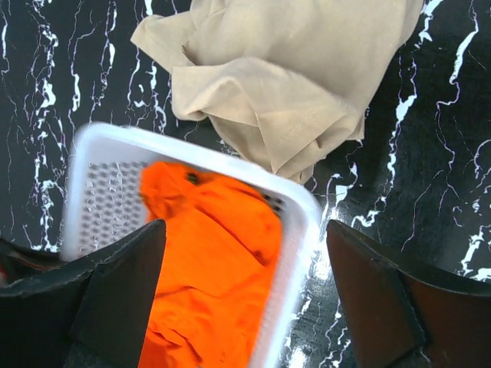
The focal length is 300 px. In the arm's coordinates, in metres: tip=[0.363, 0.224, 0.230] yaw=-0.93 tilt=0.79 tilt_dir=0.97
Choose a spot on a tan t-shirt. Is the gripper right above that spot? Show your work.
Tan t-shirt: pixel (285, 76)
Where the gripper would land: (287, 192)
Error right in the image ≈ -0.009 m
Error up in the image ≈ 0.103 m
Image right, in the arm's axes = (cos(yaw), sin(yaw)) = (cos(-0.93), sin(-0.93)) = (0.598, -0.802)
Image up, in the arm's axes = (-sin(yaw), cos(yaw)) = (0.802, 0.598)
Move = error right · image right + error up · image up = -0.009 · (0.598, -0.802) + 0.103 · (0.802, 0.598) = (0.077, 0.069) m
New position = tip + move = (0.363, 0.224) + (0.077, 0.069) = (0.440, 0.293) m
Distance to move = √(0.077² + 0.069²) = 0.103 m
Lined up (within 0.02 m)? 0.103 ≥ 0.02, so no
